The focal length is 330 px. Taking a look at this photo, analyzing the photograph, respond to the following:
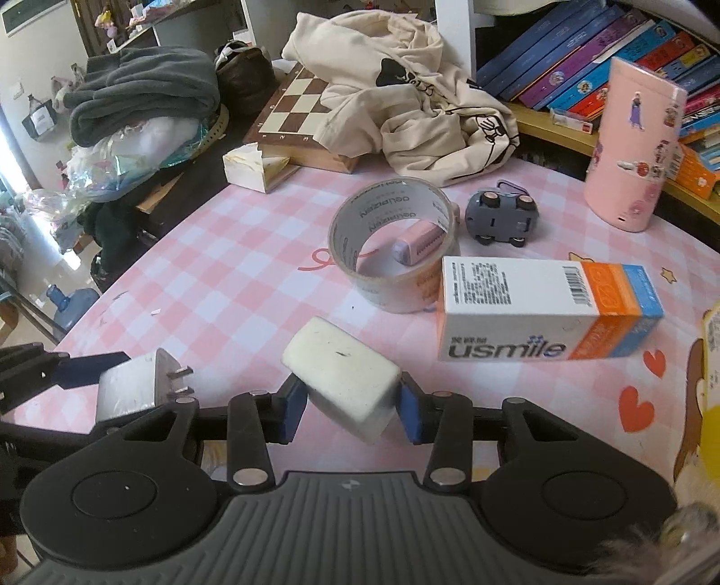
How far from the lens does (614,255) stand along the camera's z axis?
231 mm

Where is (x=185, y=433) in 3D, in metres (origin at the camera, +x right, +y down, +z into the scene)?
(-0.038, 0.031, 0.067)

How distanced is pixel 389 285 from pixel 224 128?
0.371m

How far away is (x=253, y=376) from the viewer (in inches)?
8.38

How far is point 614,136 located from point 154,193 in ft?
1.776

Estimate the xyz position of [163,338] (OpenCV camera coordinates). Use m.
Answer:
(-0.151, 0.031, 0.244)

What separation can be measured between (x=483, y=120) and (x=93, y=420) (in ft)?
1.512

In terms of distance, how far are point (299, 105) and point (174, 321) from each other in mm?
283

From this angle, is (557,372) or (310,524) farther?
(557,372)

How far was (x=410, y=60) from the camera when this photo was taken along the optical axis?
282 millimetres

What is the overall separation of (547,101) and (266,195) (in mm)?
384

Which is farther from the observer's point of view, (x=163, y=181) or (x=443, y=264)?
(x=163, y=181)

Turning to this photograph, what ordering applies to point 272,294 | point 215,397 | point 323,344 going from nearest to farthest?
point 323,344
point 215,397
point 272,294

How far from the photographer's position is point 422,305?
0.706 feet

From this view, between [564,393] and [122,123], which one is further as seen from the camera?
[122,123]

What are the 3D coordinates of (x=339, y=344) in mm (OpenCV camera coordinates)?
(-3, 18, 134)

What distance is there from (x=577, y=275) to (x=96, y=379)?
0.292 meters

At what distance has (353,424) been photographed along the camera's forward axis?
12.2 centimetres

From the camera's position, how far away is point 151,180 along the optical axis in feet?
1.302

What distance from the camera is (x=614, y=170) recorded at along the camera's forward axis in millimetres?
221

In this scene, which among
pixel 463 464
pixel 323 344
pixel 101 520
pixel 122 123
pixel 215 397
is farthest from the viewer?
pixel 122 123

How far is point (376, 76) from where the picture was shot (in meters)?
0.284

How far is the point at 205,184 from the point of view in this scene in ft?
1.220
